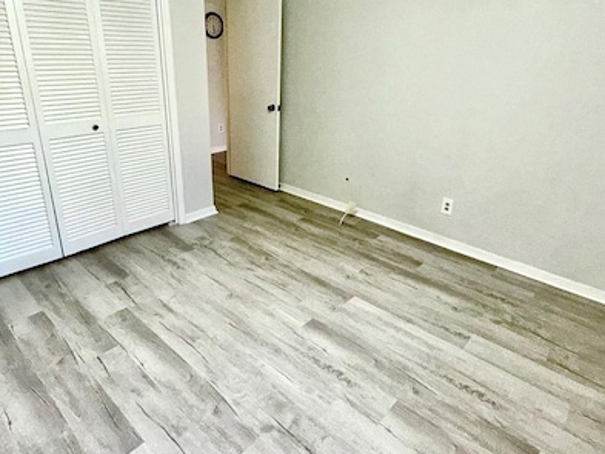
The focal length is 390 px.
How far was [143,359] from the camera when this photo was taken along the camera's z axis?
6.21 ft

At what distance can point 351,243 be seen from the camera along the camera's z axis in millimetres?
2985

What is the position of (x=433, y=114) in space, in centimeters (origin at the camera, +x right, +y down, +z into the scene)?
(94, -81, 271)

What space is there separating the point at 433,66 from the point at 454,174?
0.77m

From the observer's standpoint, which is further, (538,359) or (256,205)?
(256,205)

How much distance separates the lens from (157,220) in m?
3.05

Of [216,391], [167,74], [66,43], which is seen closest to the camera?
[216,391]

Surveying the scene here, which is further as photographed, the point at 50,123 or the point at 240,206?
the point at 240,206

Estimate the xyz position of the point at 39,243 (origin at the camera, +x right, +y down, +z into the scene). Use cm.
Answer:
(-163, 9, 248)

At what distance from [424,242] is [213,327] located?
172 cm

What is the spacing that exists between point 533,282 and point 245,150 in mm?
2838

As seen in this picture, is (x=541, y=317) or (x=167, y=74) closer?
(x=541, y=317)

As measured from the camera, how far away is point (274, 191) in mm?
3965

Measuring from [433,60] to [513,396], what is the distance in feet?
6.70

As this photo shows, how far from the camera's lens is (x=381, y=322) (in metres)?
2.17

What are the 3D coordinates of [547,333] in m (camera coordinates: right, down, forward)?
(1.28, 0.54, 2.11)

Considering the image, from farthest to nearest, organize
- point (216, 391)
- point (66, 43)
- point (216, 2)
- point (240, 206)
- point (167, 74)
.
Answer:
point (216, 2), point (240, 206), point (167, 74), point (66, 43), point (216, 391)

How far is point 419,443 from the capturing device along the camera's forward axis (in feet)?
5.08

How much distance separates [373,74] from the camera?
2936 millimetres

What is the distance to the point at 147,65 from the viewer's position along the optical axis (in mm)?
2584

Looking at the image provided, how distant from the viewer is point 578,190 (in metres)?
2.26

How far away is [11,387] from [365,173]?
2.59m

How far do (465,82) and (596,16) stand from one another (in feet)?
2.42
